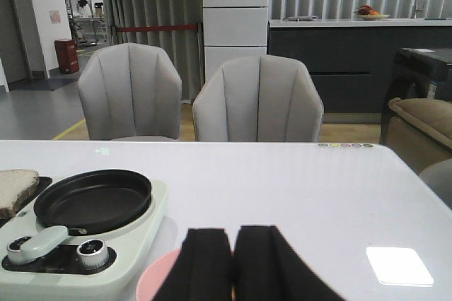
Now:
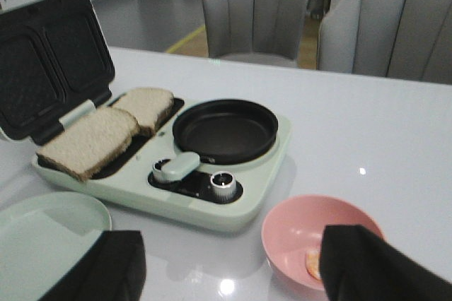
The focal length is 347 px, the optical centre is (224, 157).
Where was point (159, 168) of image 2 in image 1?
[17, 248]
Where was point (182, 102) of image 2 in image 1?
[50, 180]
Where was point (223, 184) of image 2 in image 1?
[92, 252]
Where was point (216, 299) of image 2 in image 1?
out of view
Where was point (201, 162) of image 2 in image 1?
[71, 235]
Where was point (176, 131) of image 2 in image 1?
[39, 208]
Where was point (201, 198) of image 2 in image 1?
[70, 272]
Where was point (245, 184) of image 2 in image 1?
[118, 248]
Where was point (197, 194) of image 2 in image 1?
[63, 269]
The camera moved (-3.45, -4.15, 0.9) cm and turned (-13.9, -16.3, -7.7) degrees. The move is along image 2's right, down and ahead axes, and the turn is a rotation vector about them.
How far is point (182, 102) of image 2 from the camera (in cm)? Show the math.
Match in image 1: (50, 180)
Lens distortion: small
Without the rotation = (50, 180) rotated by (13.9, 16.3, 7.7) degrees = (163, 81)
Shift in y = 81 − 102 = -21 px
Pixels from centre = 81 − 157 = -76 px
Depth = (focal length × move down − pixels from centre × move ahead) / shift = (347 × (-4.15) − (-76) × 0.9) / (-21) = (-1440.05 − (-68.4)) / (-21) = -1371.65 / (-21) = 65.3 cm
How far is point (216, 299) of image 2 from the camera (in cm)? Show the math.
Match in image 1: out of view, so can't triangulate
Estimated depth ≈ 39.2 cm
